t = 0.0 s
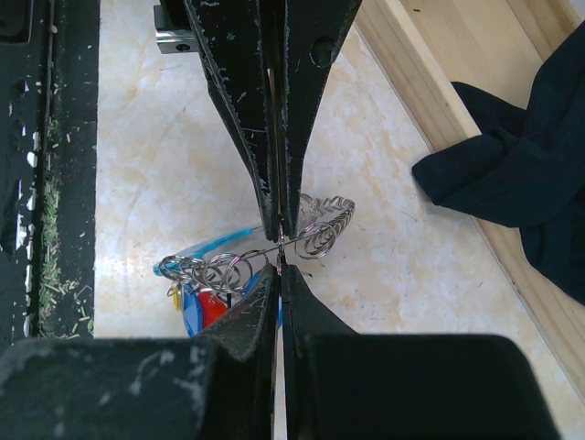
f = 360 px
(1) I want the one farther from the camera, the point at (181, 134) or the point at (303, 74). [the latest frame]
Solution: the point at (181, 134)
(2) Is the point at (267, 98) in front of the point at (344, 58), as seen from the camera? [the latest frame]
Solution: yes
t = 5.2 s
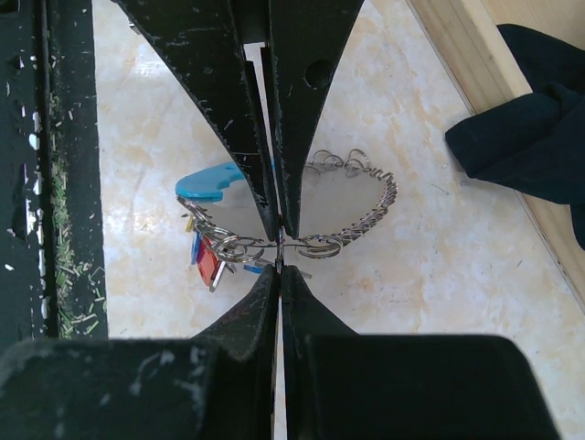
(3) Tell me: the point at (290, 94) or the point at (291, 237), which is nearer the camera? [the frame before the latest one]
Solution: the point at (290, 94)
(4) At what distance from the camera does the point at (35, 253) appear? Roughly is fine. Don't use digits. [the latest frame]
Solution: twenty-six centimetres
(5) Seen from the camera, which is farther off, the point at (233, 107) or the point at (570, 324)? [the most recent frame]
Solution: the point at (570, 324)
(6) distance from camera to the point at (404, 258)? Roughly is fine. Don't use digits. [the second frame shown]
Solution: thirty-one centimetres
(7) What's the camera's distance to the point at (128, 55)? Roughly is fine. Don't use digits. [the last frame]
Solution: twenty-eight centimetres
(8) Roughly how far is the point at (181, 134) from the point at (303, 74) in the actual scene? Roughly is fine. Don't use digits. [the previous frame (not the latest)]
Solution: twenty-three centimetres
